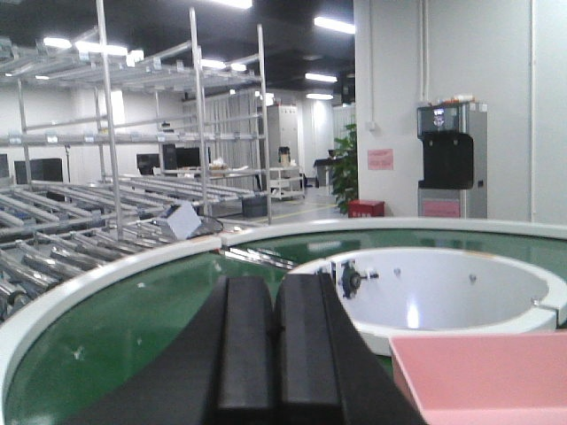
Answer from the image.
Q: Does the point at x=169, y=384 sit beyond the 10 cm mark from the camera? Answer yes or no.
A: no
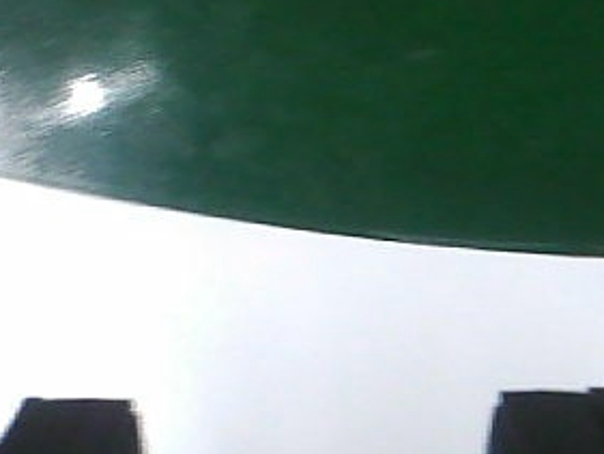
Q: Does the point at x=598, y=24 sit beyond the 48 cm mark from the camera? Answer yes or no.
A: no
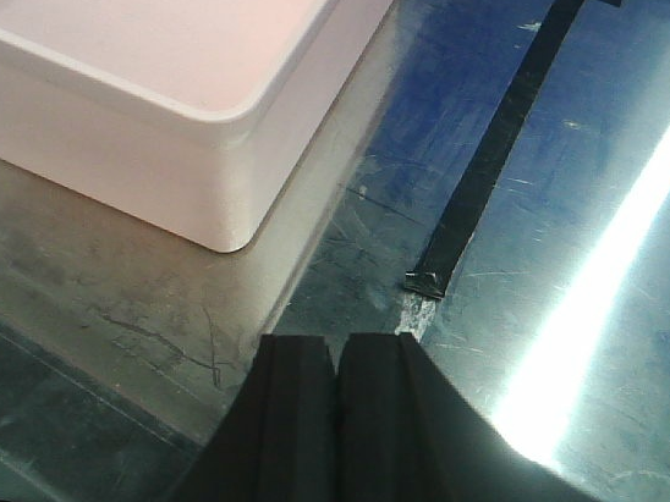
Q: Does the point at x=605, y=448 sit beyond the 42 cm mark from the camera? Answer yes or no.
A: no
